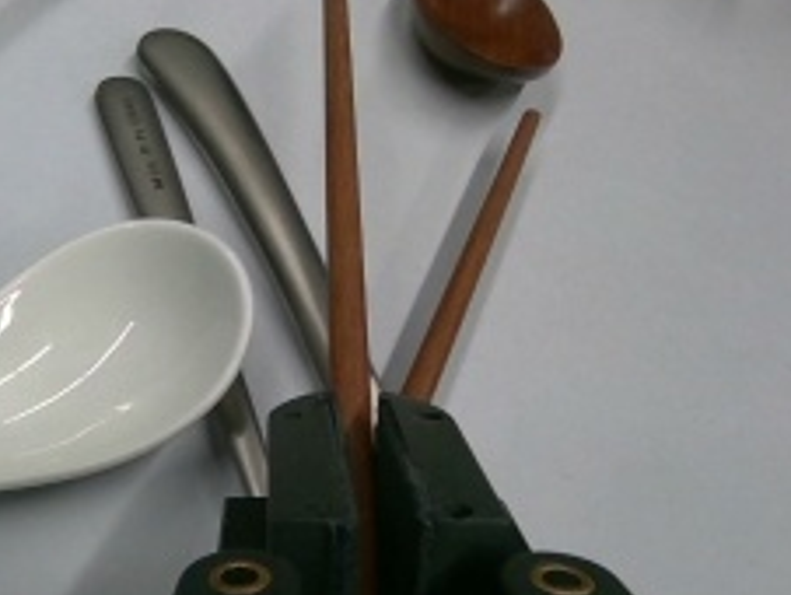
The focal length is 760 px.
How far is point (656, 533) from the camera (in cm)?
14.9
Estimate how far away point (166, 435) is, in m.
0.123
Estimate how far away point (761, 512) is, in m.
0.156
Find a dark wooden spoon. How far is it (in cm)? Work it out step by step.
Location: (484, 29)
Endpoints: (421, 36), (558, 36)
Size in the image = 558 - 421 = 137 px
Physical size ≈ 3.7 cm
Depth = focal length · physical size / size in the image = 760 · 3.7 / 137 = 20.5 cm
